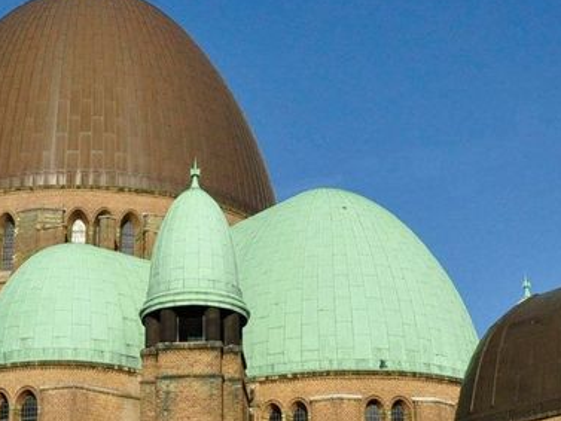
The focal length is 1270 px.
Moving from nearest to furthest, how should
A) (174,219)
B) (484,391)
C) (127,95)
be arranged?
(484,391), (174,219), (127,95)

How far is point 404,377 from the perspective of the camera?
37594mm

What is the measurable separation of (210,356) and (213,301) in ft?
5.44

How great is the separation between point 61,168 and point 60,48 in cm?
562

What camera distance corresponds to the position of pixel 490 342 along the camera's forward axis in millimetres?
31280

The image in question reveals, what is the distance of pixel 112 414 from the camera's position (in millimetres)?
35636

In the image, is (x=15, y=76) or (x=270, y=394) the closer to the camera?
(x=270, y=394)

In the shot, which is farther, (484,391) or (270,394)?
(270,394)

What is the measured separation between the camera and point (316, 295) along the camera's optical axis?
39.0m

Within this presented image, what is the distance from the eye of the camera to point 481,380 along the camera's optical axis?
30.8 metres

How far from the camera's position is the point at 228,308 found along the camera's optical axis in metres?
35.2

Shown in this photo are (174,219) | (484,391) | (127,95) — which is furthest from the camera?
(127,95)

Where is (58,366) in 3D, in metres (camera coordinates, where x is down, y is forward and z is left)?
(4.45, 35.73, 6.32)

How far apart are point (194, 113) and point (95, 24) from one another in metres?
5.46

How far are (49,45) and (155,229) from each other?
922 centimetres

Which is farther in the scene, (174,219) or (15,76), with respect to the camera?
(15,76)

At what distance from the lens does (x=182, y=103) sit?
5121 cm

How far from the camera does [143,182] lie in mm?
48183

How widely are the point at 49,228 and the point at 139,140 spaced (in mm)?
5229

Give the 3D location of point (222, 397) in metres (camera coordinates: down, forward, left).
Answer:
(5.03, 33.86, 1.56)

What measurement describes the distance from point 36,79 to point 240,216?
9.66 m

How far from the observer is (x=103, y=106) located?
4934cm

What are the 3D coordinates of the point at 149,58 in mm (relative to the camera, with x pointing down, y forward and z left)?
(-6134, 51630, 5318)
